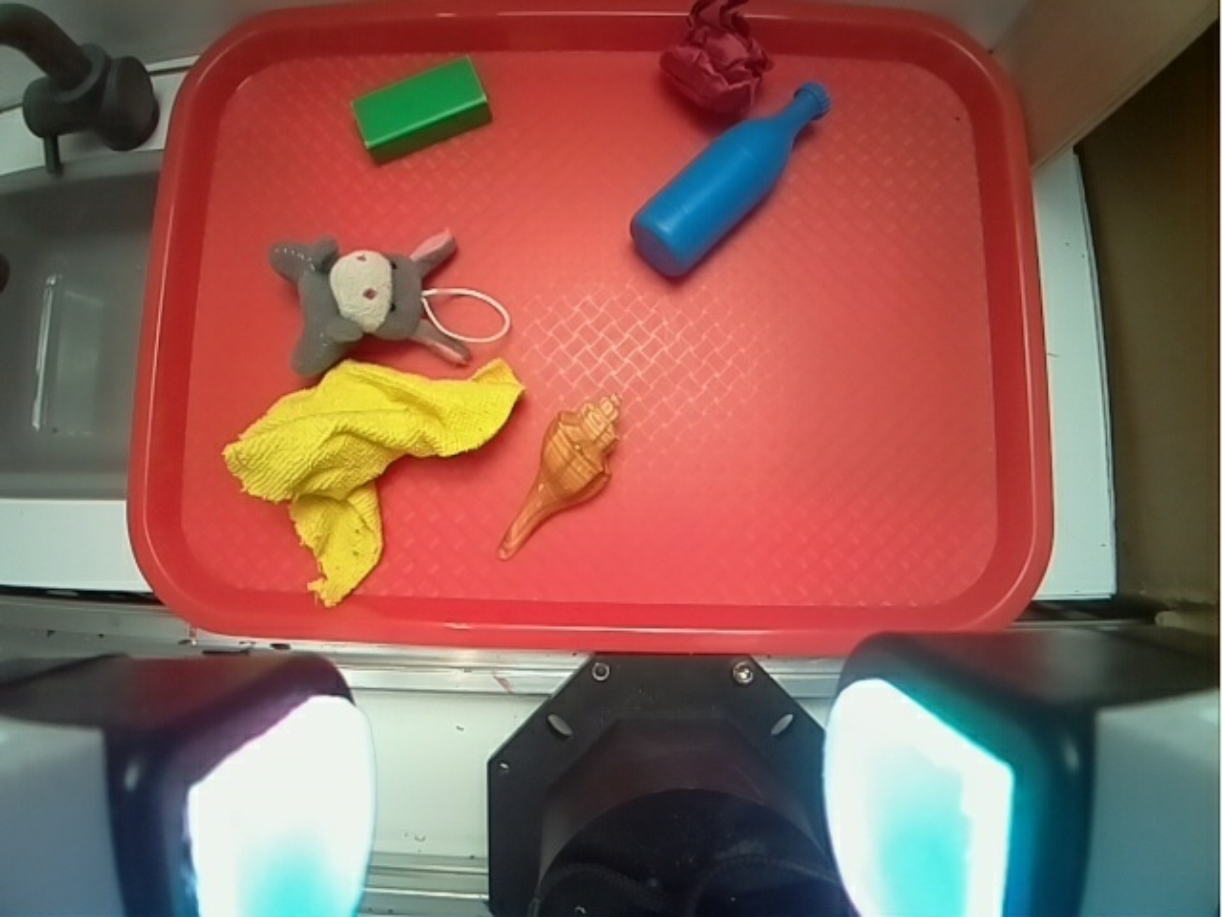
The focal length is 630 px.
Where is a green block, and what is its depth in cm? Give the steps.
Location: (421, 107)
Edge pixels: (359, 134), (482, 87)
Size in the image = sqrt((482 - 359)**2 + (134 - 87)**2) = 132 px
Physical size ~ 6.3 cm
Depth = focal length * physical size / size in the image = 630 * 6.3 / 132 = 30.1 cm
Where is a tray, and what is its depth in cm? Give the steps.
Location: (860, 381)
Edge pixels: (144, 327), (1041, 327)
Size in the image = 1041 - 144 = 897 px
Physical size ~ 41.6 cm
Depth = focal length * physical size / size in the image = 630 * 41.6 / 897 = 29.2 cm
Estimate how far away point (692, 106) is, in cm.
29.8
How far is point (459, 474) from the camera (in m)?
0.286
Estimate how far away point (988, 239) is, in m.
0.288
